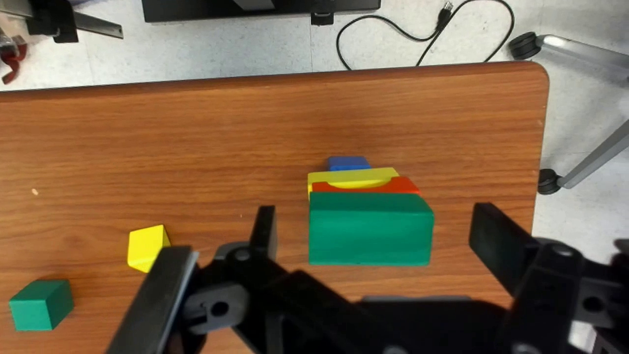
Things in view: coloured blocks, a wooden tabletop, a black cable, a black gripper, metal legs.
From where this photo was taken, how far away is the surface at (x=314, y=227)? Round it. Somewhere near 18 cm.
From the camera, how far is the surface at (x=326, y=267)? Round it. Roughly 31 cm from the viewpoint.
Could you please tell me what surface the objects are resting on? A brown wooden tabletop
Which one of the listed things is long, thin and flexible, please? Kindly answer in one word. Cable
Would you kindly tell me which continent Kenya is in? It is in Africa
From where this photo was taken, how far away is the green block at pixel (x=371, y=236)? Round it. About 18 cm from the camera.
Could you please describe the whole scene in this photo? A black gripper reaches in from the bottom of the view, over a wooden tabletop with several brightly coloured blocks on it. Some blocks are grouped near the middle, while a couple more sit off to the left. Beyond the table there is a pale floor with a black cable and some metal legs.
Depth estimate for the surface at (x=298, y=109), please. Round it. Roughly 27 cm.
